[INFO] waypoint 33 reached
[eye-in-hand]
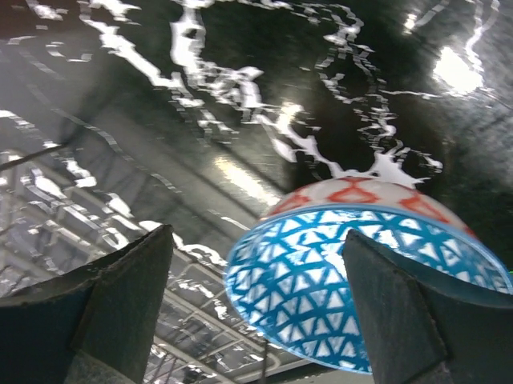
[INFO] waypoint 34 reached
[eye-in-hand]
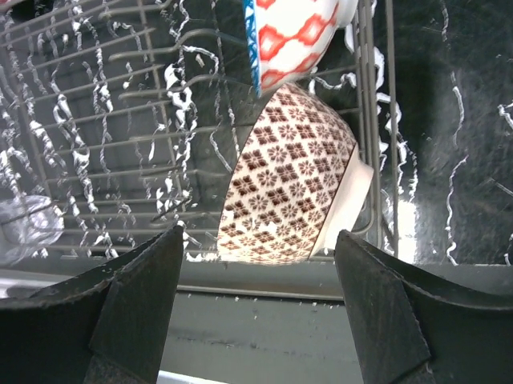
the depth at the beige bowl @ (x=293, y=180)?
14.7 cm
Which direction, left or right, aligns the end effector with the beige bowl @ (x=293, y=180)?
right
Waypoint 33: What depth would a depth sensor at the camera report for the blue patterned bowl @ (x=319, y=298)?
18.4 cm
